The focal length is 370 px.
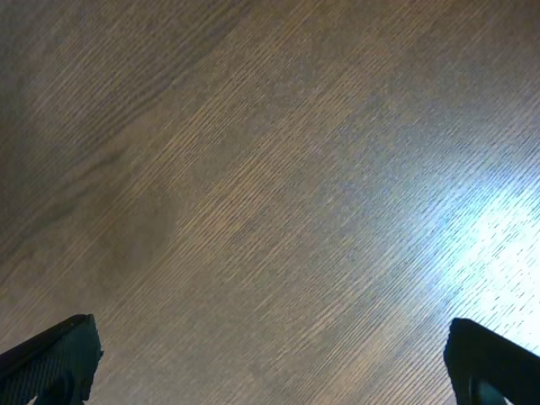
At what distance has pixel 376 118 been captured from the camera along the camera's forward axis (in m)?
0.25

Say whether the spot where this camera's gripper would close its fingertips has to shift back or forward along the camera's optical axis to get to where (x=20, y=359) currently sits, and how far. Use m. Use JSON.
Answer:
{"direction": "back", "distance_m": 0.027}

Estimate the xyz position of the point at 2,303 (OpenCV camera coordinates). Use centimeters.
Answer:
(-19.8, 7.4, 26.7)

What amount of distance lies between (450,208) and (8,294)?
1.066ft

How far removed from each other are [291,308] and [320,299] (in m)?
0.02

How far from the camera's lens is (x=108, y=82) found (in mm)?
260

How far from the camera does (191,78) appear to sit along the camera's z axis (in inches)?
10.13

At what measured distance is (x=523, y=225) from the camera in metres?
0.25

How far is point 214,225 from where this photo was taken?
0.26 m

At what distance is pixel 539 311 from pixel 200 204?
24.7 cm

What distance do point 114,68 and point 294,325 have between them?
0.22m

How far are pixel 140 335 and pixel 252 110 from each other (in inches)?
7.12

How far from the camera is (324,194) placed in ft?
0.84

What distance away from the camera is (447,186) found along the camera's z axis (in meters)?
0.25

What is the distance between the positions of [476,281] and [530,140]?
104 mm

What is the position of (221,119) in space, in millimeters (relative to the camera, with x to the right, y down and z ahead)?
(-35, -58, 257)

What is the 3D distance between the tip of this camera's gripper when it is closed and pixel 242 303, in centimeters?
17.0

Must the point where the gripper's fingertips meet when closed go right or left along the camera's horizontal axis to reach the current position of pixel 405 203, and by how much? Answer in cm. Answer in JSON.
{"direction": "right", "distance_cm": 9.4}

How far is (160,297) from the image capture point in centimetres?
26.2

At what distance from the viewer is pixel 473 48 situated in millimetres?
249

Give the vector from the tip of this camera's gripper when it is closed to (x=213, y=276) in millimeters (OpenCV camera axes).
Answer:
(-40, 18, 165)

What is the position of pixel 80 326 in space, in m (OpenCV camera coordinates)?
(-0.046, 0.030, 0.087)
